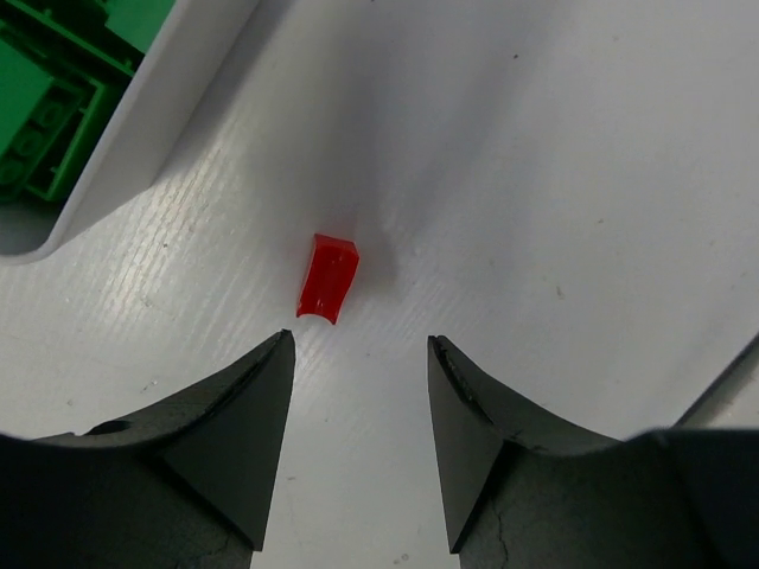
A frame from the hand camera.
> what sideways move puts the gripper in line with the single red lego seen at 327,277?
Left 0.5in
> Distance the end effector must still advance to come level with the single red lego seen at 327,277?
1.2in
